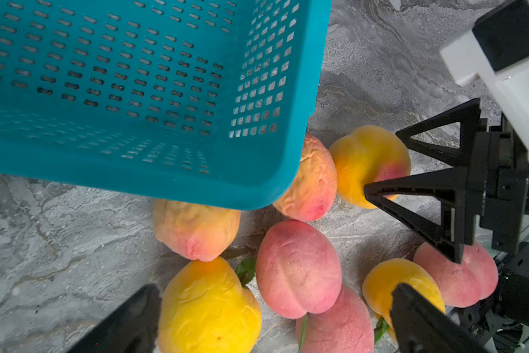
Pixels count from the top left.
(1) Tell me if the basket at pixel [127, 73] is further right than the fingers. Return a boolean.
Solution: False
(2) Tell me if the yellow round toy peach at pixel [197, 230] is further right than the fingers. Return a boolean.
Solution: False
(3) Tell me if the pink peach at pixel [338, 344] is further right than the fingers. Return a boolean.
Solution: True
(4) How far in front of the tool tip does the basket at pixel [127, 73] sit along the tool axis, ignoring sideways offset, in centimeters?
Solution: Roughly 15.4 cm ahead of the tips.
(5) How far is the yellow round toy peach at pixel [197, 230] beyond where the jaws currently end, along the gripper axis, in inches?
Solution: Looks like 2.6 in.
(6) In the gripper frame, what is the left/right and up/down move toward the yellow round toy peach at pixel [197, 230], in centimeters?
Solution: Go 5.4 cm left and 2.6 cm down.
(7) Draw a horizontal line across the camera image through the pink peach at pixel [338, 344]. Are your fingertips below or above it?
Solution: In the camera image, the fingertips are above the pink peach at pixel [338, 344].
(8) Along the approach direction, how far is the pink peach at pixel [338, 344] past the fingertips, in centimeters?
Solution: 5.7 cm from the fingertips.
